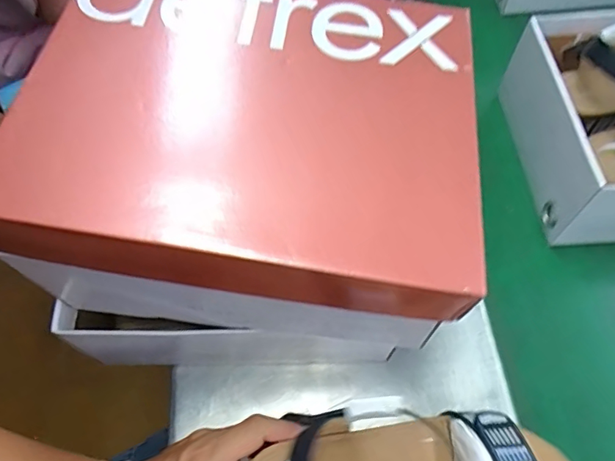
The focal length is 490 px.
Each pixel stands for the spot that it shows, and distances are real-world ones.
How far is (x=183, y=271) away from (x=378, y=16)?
0.22m

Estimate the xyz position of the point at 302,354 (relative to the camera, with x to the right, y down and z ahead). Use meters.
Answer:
(-0.006, 0.113, 0.437)

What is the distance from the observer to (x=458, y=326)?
45.8cm

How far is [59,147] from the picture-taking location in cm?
27.5

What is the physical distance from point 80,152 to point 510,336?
0.41 m

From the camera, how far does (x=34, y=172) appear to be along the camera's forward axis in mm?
265

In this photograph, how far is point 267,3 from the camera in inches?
13.37

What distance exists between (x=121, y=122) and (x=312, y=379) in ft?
0.89

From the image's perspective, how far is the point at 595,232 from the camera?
0.48 m

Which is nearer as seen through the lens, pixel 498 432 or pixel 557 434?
pixel 498 432

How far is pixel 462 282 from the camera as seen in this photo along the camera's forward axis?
247mm

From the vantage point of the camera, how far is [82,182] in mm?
285

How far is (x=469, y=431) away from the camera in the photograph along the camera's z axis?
0.35 m

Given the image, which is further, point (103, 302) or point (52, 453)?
point (103, 302)

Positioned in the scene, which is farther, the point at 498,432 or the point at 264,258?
the point at 498,432

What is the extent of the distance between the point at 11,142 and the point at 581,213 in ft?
1.48

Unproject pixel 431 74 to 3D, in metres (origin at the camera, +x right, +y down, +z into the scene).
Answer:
(0.078, -0.099, 0.317)

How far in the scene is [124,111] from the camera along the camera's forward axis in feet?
0.96

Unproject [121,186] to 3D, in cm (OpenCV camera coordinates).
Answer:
(-11.5, -2.7, 29.5)

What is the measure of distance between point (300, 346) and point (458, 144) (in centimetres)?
23.3

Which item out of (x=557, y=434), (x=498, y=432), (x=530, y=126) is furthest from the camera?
(x=530, y=126)

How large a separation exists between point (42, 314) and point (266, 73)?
1254 mm

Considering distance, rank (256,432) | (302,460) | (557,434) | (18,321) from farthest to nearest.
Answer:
(18,321), (557,434), (256,432), (302,460)
